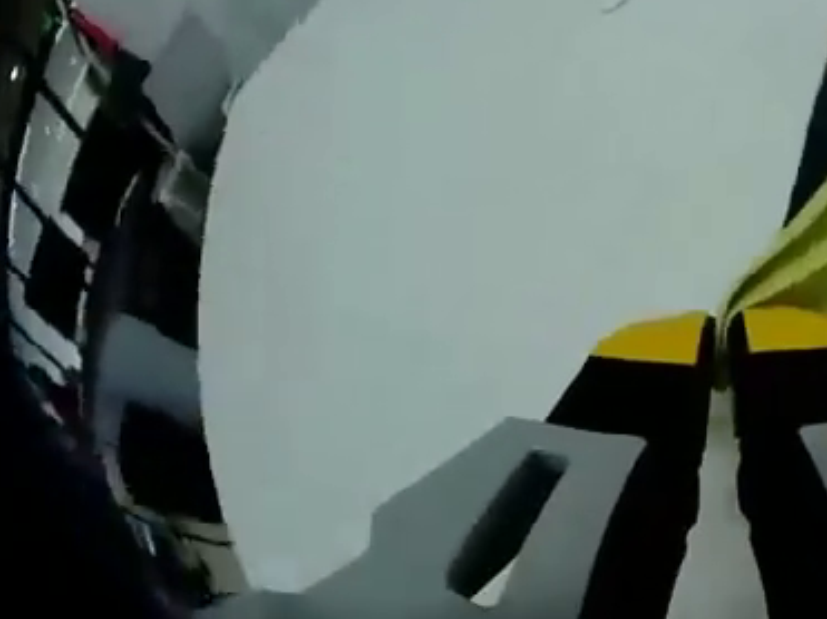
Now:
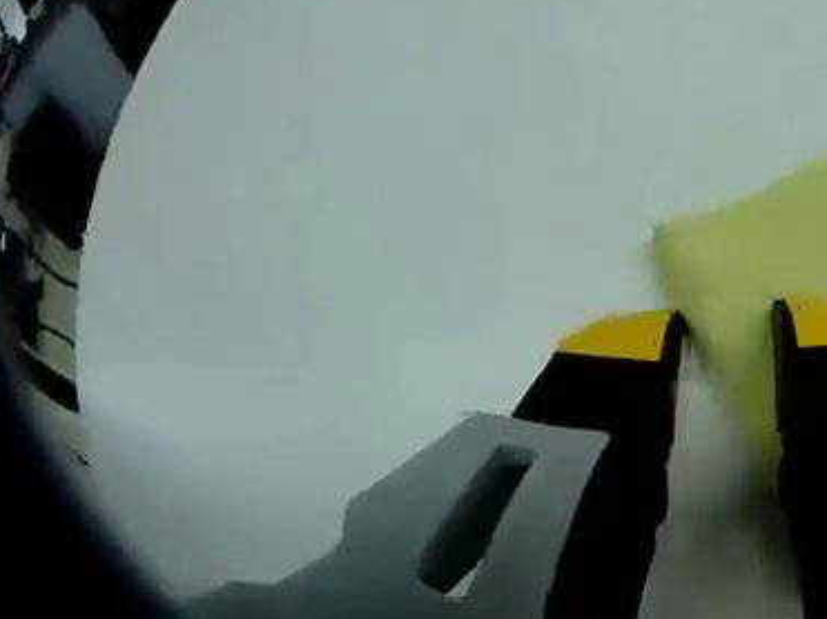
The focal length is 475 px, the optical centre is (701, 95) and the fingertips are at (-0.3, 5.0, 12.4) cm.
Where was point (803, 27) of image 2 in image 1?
[705, 31]
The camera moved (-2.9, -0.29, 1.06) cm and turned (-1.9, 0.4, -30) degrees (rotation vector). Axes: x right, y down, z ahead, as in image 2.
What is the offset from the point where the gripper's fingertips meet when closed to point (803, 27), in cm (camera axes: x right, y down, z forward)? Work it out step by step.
Match in image 1: (705, 31)
Lens distortion: small
Corrected for the turn = (705, 31) rotated by (1.9, -0.4, 30) degrees = (737, 25)
Shift in x = 737 − 803 = -66 px
Pixels from centre = 737 − 701 = 36 px
Depth = (focal length × move right − pixels from centre × move ahead) ÷ shift = (475 × (-2.9) − 36 × 1.06) ÷ (-66) = (-1377.5 − 38.16) ÷ (-66) = -1415.66 ÷ (-66) = 21.4 cm
Right of the camera = (x − centre x) × depth ÷ focal length = (803 − 701) × 21.4 ÷ 475 = 4.6 cm
Down from the camera = (y − centre y) × depth ÷ focal length = (27 − 95) × 21.4 ÷ 475 = -3.1 cm
From the fingertips = (right, down, depth) − fingertips = (4.6, -3.1, 21.4) − (-0.3, 5.0, 12.4) = (4.9, -8.1, 9.0) cm
Between the fingers? no
